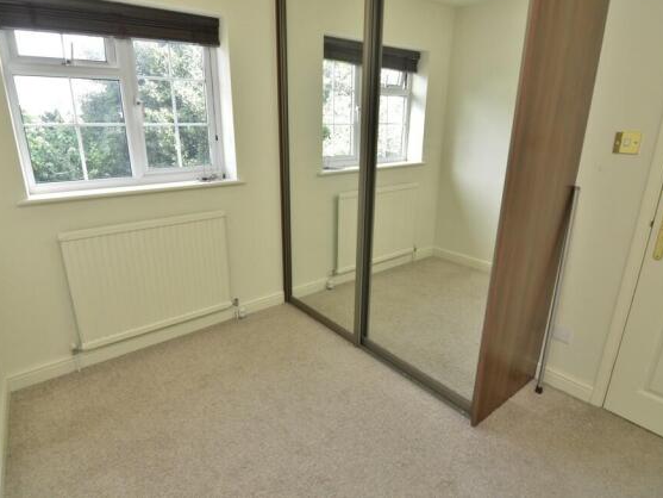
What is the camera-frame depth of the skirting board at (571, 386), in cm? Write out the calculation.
Edges: (544, 374), (594, 391)
Actual span across the view: about 28.9 cm
Apparent span = sqrt((594 - 544)^2 + (391 - 374)^2) = 53 px
Focal length: about 350 px
Depth = focal length * actual span / apparent span = 350 * 28.9 / 53 = 190.8 cm
